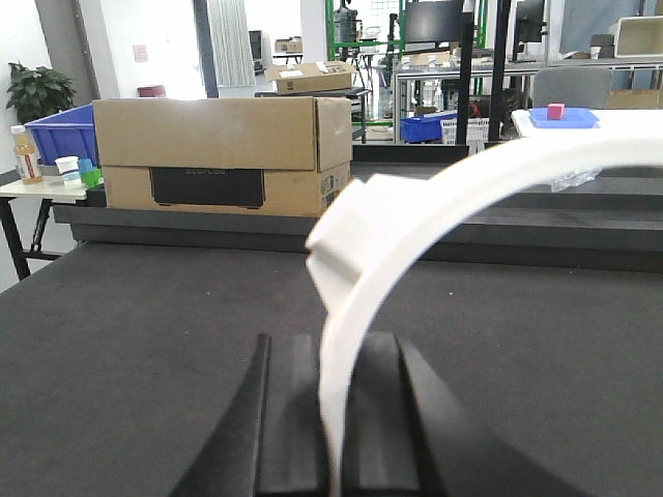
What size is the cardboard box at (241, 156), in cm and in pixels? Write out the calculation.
Physical span ≈ 51.6 cm
Endpoints: (99, 156), (350, 156)
Span in pixels = 350 − 99 = 251 px
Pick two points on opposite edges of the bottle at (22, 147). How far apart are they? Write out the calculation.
Physical span ≈ 18.9 cm
Endpoints: (17, 125), (32, 182)
Span in pixels = √((32 − 17)² + (182 − 125)²) = 59 px
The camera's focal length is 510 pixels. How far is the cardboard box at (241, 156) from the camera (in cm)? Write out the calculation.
Depth = focal length × physical span / span in pixels = 510 × 51.6 / 251 = 104.8 cm
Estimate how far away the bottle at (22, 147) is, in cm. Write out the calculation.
Depth = focal length × physical span / span in pixels = 510 × 18.9 / 59 = 163.4 cm
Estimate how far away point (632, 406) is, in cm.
57.4
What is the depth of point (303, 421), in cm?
8.0
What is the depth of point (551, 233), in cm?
85.3
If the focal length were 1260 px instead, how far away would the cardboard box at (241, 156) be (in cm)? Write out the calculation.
Depth = focal length × physical span / span in pixels = 1260 × 51.6 / 251 = 259.0 cm
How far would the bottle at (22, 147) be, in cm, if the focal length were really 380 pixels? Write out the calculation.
Depth = focal length × physical span / span in pixels = 380 × 18.9 / 59 = 121.7 cm
